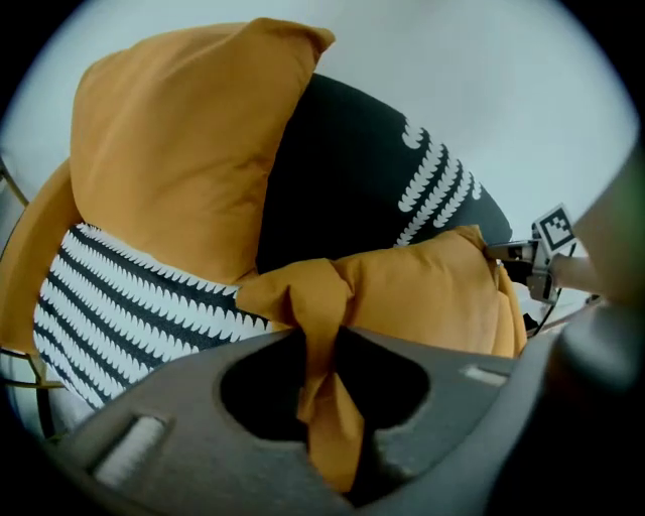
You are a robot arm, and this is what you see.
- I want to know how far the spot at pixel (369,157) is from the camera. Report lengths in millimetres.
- 250 mm
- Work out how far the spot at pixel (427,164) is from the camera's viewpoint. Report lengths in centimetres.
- 25.5 cm
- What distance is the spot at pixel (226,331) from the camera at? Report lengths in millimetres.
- 191 mm
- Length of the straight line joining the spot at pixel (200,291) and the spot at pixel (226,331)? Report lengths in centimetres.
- 7.4 cm
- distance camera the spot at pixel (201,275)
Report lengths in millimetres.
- 198 mm
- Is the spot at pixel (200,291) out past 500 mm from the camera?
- No
